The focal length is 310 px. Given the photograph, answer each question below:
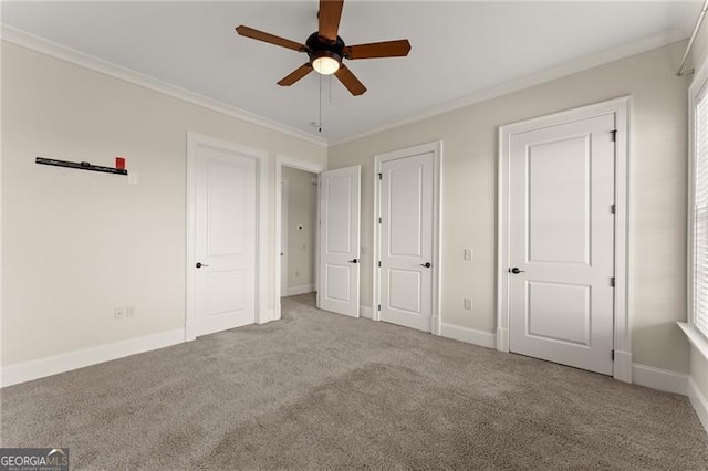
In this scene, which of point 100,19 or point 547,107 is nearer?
point 100,19

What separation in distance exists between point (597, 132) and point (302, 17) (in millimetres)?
2696

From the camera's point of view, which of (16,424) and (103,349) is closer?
(16,424)

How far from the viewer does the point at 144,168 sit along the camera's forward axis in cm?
324

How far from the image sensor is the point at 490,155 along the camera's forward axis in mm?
3430

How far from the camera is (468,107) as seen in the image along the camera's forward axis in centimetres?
362

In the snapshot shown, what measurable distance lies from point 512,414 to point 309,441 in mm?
1384

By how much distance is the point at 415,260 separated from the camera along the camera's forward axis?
407 centimetres

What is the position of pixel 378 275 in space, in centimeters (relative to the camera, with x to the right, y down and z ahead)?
(36, 59, 449)

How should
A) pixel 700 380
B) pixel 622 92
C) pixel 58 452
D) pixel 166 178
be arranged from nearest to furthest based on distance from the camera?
pixel 58 452, pixel 700 380, pixel 622 92, pixel 166 178

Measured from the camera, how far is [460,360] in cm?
303

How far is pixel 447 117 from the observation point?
3803 millimetres

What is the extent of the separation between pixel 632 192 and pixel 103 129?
4811mm

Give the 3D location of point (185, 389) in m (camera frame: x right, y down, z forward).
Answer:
(-1.33, 1.22, 2.43)

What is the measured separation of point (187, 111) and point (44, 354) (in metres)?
2.73

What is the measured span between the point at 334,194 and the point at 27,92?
3.44 meters

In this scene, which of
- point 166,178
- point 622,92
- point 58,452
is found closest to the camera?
point 58,452

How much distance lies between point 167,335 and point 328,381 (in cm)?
202

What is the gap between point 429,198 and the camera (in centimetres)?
393

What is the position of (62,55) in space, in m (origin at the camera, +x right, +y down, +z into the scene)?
(-2.56, -1.58, 2.71)

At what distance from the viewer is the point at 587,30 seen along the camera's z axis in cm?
243

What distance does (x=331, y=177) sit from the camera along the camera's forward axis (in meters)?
5.00
